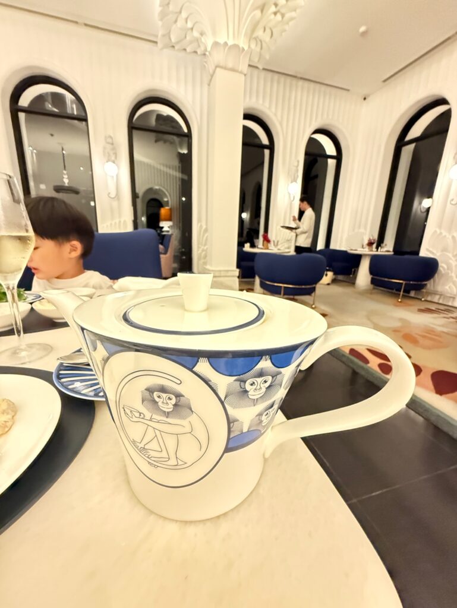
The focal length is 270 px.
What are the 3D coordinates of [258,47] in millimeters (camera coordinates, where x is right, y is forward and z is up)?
(315, 2828, 2665)

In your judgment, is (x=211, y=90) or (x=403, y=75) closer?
(x=211, y=90)

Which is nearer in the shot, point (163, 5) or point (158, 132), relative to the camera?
point (163, 5)

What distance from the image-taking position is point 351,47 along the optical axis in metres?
3.28

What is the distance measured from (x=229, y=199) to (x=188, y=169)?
1.49 m

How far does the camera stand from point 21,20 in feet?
9.73

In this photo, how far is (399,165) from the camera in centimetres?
431

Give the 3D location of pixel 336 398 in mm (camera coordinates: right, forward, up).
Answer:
(152, 385, -133)

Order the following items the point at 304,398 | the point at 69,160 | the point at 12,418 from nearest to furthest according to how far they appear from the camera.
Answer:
1. the point at 12,418
2. the point at 304,398
3. the point at 69,160

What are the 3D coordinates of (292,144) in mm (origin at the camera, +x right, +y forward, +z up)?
(991, 4242, 2487)

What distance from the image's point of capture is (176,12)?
8.69 ft

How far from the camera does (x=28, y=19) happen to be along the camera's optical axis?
2977 millimetres

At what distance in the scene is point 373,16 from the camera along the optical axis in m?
2.83

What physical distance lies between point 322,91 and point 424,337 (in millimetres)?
4118

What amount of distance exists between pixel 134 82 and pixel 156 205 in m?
1.77

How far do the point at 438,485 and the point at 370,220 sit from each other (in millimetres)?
5026

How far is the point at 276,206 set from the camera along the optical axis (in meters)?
4.42

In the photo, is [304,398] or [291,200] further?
[291,200]

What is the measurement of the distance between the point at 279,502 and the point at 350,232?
5231mm

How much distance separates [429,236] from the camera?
3.60 meters

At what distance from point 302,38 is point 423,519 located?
4433mm

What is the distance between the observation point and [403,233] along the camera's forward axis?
437 cm

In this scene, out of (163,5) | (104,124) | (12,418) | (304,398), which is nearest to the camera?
(12,418)
